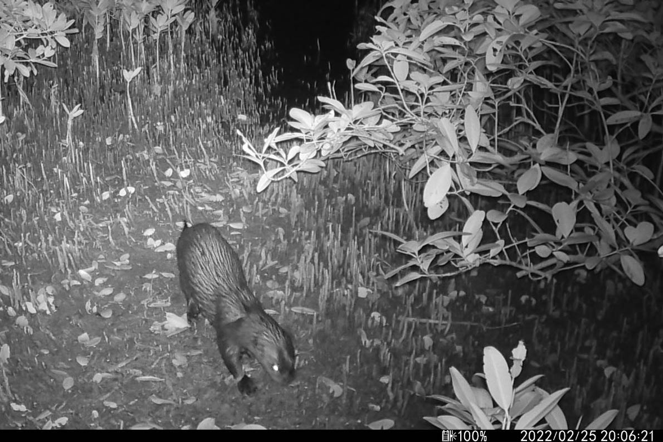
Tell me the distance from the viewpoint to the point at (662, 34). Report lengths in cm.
Looks like 268.0 cm.
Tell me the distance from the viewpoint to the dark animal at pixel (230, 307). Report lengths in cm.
Looks like 257.9 cm.
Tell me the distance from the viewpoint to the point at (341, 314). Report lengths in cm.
Looks like 270.1 cm.
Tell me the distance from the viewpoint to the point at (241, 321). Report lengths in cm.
Looks like 252.6 cm.
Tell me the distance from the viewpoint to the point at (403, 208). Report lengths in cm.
Looks like 297.7 cm.
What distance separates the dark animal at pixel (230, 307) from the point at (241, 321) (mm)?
It's about 71 mm.
